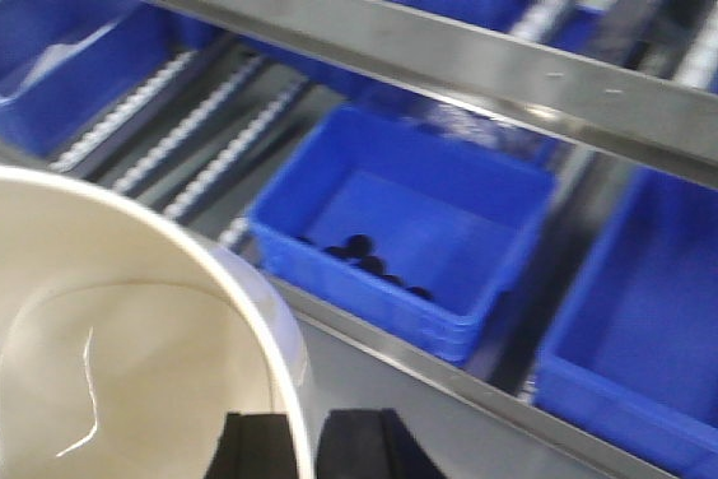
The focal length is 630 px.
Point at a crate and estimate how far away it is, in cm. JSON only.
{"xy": [399, 231], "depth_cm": 118.6}
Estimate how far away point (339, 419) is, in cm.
11.8
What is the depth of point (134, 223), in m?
0.15
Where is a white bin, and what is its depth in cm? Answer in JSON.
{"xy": [69, 382], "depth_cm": 20.7}
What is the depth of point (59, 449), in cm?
21.1
